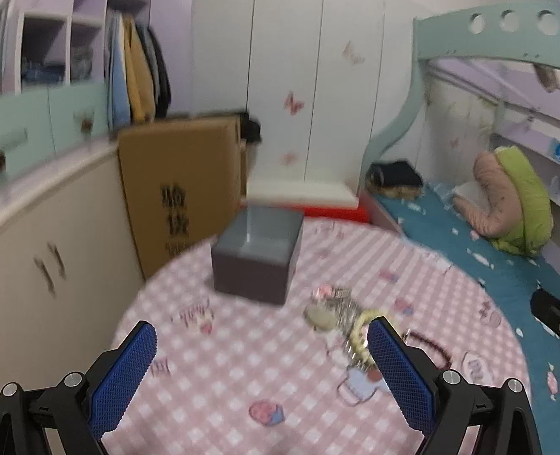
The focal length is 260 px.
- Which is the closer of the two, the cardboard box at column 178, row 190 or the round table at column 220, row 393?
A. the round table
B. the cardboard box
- A
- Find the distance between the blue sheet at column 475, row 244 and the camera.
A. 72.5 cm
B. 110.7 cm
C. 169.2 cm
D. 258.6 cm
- B
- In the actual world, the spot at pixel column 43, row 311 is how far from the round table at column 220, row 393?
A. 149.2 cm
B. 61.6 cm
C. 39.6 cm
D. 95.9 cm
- B
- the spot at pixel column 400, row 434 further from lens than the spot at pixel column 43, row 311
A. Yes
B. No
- B
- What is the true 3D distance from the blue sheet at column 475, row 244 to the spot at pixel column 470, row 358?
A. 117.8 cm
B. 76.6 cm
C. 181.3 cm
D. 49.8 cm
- A
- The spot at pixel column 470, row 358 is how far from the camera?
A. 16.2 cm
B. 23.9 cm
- B
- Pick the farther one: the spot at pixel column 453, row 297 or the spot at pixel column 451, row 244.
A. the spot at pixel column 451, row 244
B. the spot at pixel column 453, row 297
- A
